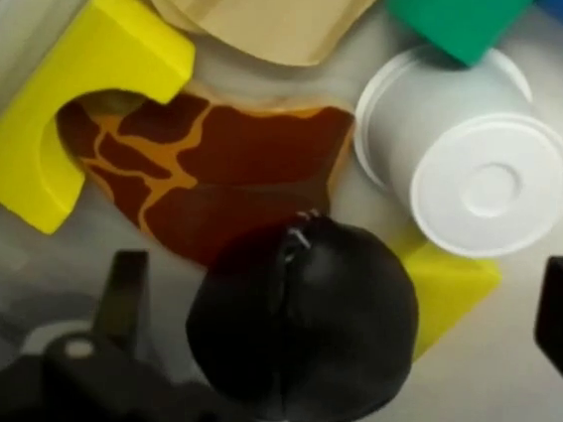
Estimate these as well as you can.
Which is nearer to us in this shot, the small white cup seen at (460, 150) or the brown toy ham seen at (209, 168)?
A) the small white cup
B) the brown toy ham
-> A)
